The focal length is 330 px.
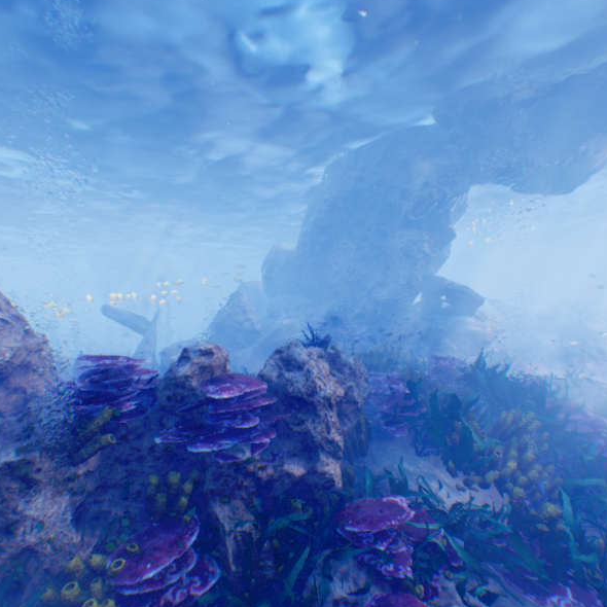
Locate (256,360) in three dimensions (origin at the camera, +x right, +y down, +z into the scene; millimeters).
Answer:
(-2430, 2970, 17298)

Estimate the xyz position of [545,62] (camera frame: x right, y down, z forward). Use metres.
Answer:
(9.08, -9.03, 12.03)

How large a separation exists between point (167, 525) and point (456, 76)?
16.3 metres

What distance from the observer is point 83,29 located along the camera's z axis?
32.6 ft

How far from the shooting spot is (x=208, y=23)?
9.85 meters

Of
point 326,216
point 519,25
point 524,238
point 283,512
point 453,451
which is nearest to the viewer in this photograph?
point 283,512

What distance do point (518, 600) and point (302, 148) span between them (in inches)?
739

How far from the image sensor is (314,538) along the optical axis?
14.6ft

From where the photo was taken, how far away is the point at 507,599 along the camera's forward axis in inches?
167

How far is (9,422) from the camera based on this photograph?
428 cm

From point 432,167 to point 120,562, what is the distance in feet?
56.5

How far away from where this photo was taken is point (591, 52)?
452 inches

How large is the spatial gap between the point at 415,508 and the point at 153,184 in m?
23.9

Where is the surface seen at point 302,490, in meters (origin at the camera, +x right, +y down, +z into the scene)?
(0.00, 2.91, 5.20)

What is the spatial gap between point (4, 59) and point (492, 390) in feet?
58.9

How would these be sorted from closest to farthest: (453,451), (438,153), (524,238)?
(453,451) → (438,153) → (524,238)

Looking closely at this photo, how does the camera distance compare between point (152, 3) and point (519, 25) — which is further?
point (519, 25)

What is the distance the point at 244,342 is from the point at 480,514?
14535 millimetres

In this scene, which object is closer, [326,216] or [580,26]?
[580,26]

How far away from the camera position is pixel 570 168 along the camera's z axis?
51.1ft

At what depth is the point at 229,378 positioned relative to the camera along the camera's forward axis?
16.4 ft

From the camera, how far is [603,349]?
22.0 metres

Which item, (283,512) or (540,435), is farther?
(540,435)
